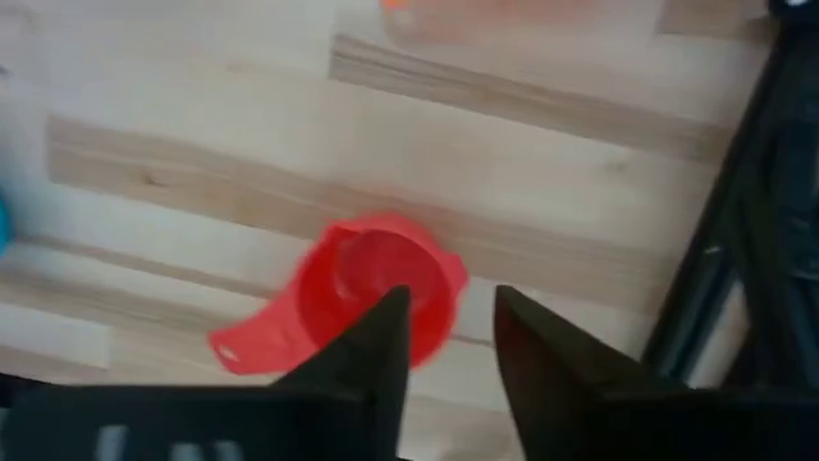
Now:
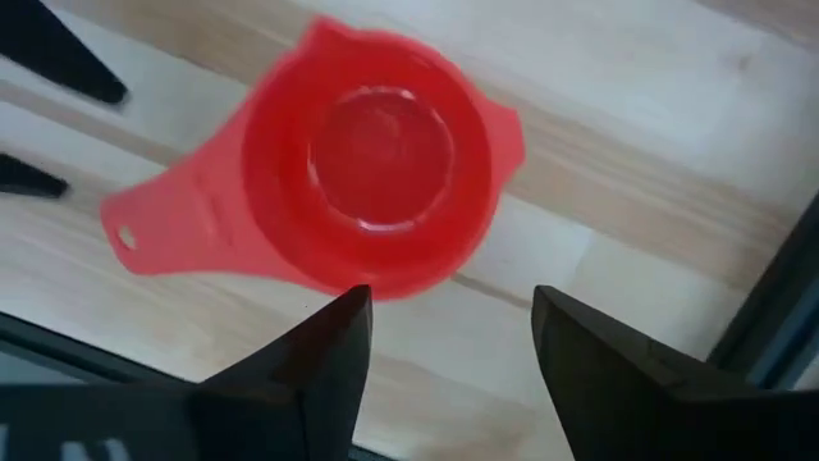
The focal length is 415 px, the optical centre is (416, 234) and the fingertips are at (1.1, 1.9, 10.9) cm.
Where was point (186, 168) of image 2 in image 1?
[264, 316]
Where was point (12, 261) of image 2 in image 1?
[141, 369]
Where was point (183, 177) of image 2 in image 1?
[263, 321]
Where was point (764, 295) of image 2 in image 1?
[664, 317]
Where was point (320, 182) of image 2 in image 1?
[348, 294]
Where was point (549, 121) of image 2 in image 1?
[492, 225]
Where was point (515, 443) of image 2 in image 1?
[507, 441]
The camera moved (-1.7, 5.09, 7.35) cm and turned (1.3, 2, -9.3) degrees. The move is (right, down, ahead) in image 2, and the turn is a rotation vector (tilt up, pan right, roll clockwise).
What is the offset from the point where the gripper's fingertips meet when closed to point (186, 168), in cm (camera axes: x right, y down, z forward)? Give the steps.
In image 1: (264, 316)
Lens distortion: small
Corrected for the turn = (264, 316) rotated by (-1.3, -2, 9.3) degrees = (234, 300)
Shift in y = 300 − 168 = 132 px
Pixels from centre = 300 − 234 = 66 px
Depth = (focal length × move down − pixels from centre × move ahead) ÷ shift = (415 × 5.09 − 66 × 7.35) ÷ 132 = (2112.35 − 485.1) ÷ 132 = 1627.25 ÷ 132 = 12.3 cm
Right of the camera = (x − centre x) × depth ÷ focal length = (186 − 416) × 12.3 ÷ 415 = -6.8 cm
Down from the camera = (y − centre y) × depth ÷ focal length = (168 − 234) × 12.3 ÷ 415 = -2.0 cm
From the fingertips = (right, down, depth) − fingertips = (-6.8, -2.0, 12.3) − (1.1, 1.9, 10.9) = (-7.9, -3.9, 1.4) cm
Between the fingers? no
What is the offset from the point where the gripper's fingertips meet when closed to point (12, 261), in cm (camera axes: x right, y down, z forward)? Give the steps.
In image 1: (141, 369)
Lens distortion: small
Corrected for the turn = (141, 369) rotated by (-1.3, -2, 9.3) degrees = (98, 334)
Shift in x = 98 − 12 = 86 px
Pixels from centre = 98 − 416 = -318 px
Depth = (focal length × move right − pixels from centre × move ahead) ÷ shift = (415 × (-1.7) − (-318) × 7.35) ÷ 86 = (-705.5 − (-2337.3)) ÷ 86 = 1631.8 ÷ 86 = 19.0 cm
Right of the camera ≈ -18.8 cm
Down from the camera ≈ 1.3 cm
From the fingertips = (right, down, depth) − fingertips = (-18.8, 1.3, 19.0) − (1.1, 1.9, 10.9) = (-19.9, -0.6, 8.1) cm
Between the fingers? no
